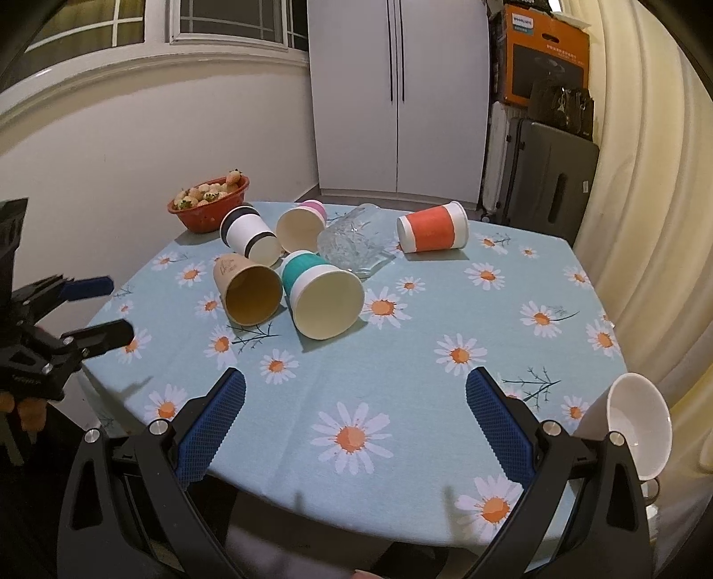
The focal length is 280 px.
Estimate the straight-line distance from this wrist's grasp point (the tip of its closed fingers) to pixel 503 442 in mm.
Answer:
77

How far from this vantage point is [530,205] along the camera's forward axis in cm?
91.6

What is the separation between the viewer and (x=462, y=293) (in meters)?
0.33

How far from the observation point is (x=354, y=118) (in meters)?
1.34

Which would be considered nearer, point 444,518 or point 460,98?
point 444,518

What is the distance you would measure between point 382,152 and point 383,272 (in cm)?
135.5

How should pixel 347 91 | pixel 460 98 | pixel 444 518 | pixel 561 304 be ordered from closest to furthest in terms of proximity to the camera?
1. pixel 444 518
2. pixel 561 304
3. pixel 460 98
4. pixel 347 91

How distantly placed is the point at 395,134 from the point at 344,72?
0.49 m

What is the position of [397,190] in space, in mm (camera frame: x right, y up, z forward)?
(270, 649, 1577)

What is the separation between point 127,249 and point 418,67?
154.5cm

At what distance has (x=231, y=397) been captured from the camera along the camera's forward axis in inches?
3.74

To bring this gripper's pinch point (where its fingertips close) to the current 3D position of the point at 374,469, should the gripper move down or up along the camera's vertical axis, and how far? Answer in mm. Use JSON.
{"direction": "down", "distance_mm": 96}

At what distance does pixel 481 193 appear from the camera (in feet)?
4.71

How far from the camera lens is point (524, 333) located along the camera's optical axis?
10.58 inches

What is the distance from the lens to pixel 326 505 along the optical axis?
15.7cm

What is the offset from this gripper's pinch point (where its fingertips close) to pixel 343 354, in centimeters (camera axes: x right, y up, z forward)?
(-1.1, -2.1, 13.7)

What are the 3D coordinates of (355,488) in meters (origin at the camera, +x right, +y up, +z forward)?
(0.002, -0.144, 0.168)

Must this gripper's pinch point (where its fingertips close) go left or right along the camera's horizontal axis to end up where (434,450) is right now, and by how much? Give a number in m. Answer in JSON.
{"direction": "right", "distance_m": 0.064}

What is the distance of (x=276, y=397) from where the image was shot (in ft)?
0.76

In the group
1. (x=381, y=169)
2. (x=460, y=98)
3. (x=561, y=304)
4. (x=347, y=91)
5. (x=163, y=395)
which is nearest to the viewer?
(x=163, y=395)

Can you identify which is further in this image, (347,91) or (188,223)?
(347,91)

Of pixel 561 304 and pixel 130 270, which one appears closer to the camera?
pixel 561 304

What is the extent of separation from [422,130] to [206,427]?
1612 millimetres

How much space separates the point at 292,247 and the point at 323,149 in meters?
1.40

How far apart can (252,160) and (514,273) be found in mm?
1137

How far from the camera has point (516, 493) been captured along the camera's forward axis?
144 millimetres

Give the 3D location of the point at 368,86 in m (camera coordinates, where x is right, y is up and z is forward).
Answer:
(0.084, 1.166, 1.189)
